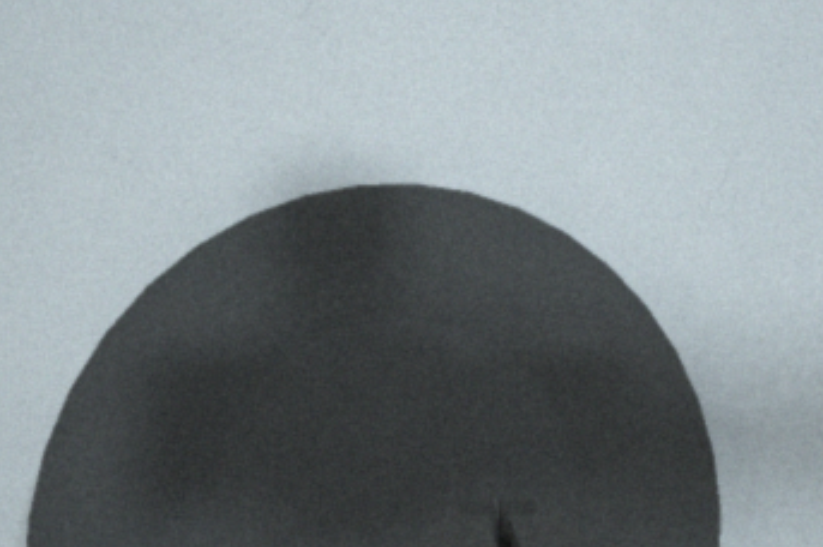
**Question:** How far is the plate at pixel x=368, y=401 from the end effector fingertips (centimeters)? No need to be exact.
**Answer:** 11

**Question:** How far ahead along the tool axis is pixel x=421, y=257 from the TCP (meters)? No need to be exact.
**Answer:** 0.11

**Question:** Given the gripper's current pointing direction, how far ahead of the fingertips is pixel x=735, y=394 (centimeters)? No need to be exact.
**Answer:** 13

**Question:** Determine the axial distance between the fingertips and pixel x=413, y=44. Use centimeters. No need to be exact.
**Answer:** 13

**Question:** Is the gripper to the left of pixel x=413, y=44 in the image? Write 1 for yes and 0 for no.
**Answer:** 0

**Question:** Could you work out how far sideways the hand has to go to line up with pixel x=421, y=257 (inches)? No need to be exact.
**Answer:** 1 left

